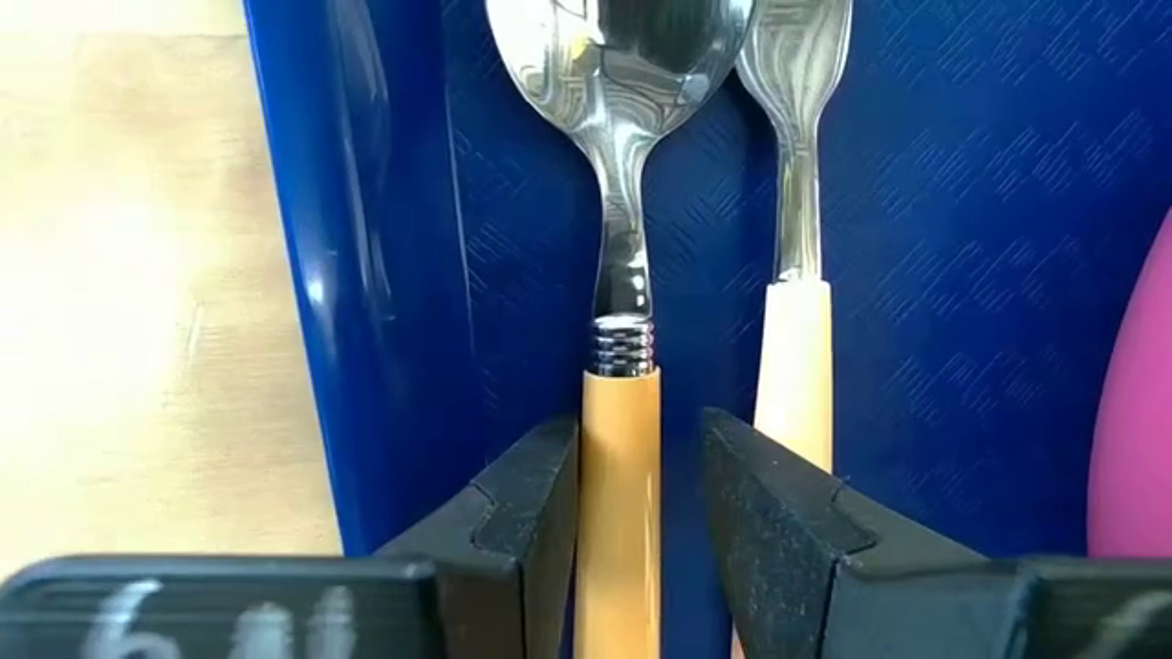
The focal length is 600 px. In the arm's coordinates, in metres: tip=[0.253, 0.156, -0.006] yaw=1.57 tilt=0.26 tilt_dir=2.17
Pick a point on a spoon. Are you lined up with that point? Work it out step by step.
Spoon: at (623, 313)
Going straight down, the gripper lands at: (645, 437)
Error right in the picture ≈ -0.006 m
Error up in the picture ≈ 0.025 m
Picture right, in the arm's axes = (cos(yaw), sin(yaw)) = (cos(1.57), sin(1.57)) = (0.001, 1.000)
Picture up, in the arm's axes = (-sin(yaw), cos(yaw)) = (-1.000, 0.001)
Move = error right * picture right + error up * picture up = -0.006 * (0.001, 1.000) + 0.025 * (-1.000, 0.001) = (-0.025, -0.006) m
New position = tip + move = (0.253, 0.156) + (-0.025, -0.006) = (0.228, 0.150) m
Length of the move = sqrt((-0.025)^2 + (-0.006)^2) = 0.026 m
Lined up (within 0.02 m)? 0.026 >= 0.02, so no
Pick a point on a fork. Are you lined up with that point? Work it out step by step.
Fork: at (790, 275)
Going straight down, the gripper lands at: (645, 437)
Error right in the picture ≈ 0.022 m
Error up in the picture ≈ 0.030 m
Picture right, in the arm's axes = (cos(yaw), sin(yaw)) = (cos(1.57), sin(1.57)) = (0.001, 1.000)
Picture up, in the arm's axes = (-sin(yaw), cos(yaw)) = (-1.000, 0.001)
Move = error right * picture right + error up * picture up = 0.022 * (0.001, 1.000) + 0.030 * (-1.000, 0.001) = (-0.030, 0.022) m
New position = tip + move = (0.253, 0.156) + (-0.030, 0.022) = (0.223, 0.178) m
Length of the move = sqrt((-0.030)^2 + 0.022^2) = 0.037 m
Lined up (within 0.02 m)? 0.037 >= 0.02, so no
